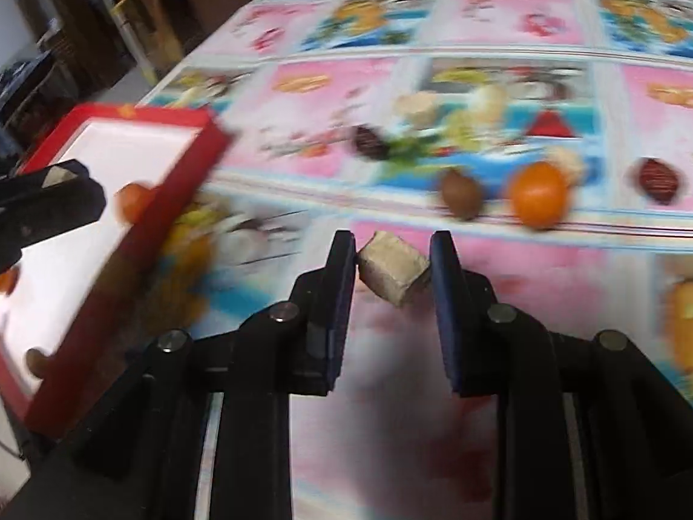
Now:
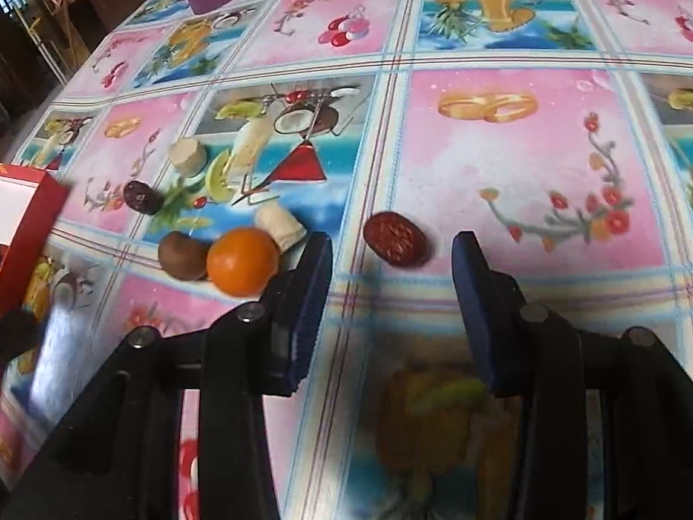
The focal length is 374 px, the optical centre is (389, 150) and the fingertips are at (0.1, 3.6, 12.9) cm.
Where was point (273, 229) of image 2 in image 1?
[568, 165]
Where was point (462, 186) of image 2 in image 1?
[682, 150]
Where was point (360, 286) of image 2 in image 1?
[636, 219]
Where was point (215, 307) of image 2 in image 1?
[499, 245]
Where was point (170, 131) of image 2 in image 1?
[379, 88]
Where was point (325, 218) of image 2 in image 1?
[590, 167]
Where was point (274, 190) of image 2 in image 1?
[534, 143]
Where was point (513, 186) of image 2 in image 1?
out of view
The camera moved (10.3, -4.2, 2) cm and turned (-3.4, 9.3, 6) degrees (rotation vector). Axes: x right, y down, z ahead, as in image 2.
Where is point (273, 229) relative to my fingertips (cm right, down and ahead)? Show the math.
In image 1: (568, 165)
Lens distortion: too large to triangulate
Estimated depth ~ 14.8 cm
Right of the camera ~ -4.8 cm
Down from the camera ~ 3.3 cm
Offset = (right, down, depth) - fingertips = (-4.8, 3.3, 14.8) - (0.1, 3.6, 12.9) = (-4.9, -0.3, 1.9) cm
Between the fingers? no
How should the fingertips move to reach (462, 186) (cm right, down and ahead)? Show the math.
In image 1: (682, 150)
Lens distortion: too large to triangulate
Estimated depth ~ 16.7 cm
Right of the camera = (x - centre x) * depth / focal length = (462 - 389) * 16.7 / 374 = 3.3 cm
Down from the camera = (y - centre y) * depth / focal length = (186 - 150) * 16.7 / 374 = 1.6 cm
Offset = (right, down, depth) - fingertips = (3.3, 1.6, 16.7) - (0.1, 3.6, 12.9) = (3.2, -2.0, 3.8) cm
Between the fingers? no
